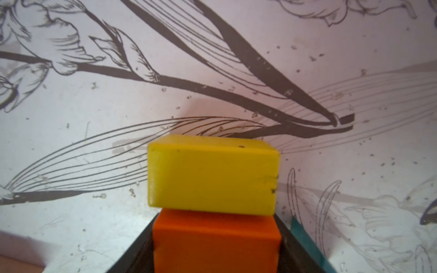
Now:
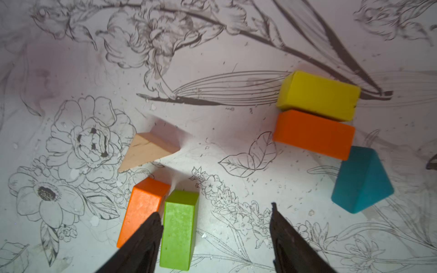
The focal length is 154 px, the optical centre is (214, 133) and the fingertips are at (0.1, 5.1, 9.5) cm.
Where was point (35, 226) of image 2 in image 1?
out of view
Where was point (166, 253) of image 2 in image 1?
out of view
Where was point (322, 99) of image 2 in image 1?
[212, 187]
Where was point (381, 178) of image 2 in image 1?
out of view
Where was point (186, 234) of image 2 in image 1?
out of view
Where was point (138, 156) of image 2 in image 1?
out of view
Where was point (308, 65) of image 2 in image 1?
[204, 101]
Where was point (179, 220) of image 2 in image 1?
out of view
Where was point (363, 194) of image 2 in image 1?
out of view
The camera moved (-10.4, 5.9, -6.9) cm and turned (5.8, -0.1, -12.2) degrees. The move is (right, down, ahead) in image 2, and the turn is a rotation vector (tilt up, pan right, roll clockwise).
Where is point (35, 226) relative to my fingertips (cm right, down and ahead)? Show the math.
In image 1: out of view, so can't triangulate
Estimated depth ≈ 18.7 cm
Right of the camera ≈ -21.7 cm
Down from the camera ≈ 10.5 cm
Offset = (right, down, depth) - fingertips = (-21.7, 10.5, 18.7) - (0.1, 5.1, 9.5) = (-21.8, 5.4, 9.2) cm
Would the fingertips close on that exact spot? no
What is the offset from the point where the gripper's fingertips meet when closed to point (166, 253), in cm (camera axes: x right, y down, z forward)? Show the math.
In image 1: out of view, so can't triangulate
Estimated depth ≈ 14.8 cm
Right of the camera ≈ -4.6 cm
Down from the camera ≈ 10.7 cm
Offset = (right, down, depth) - fingertips = (-4.6, 10.7, 14.8) - (0.1, 5.1, 9.5) = (-4.7, 5.6, 5.3) cm
Would the fingertips close on that exact spot? no
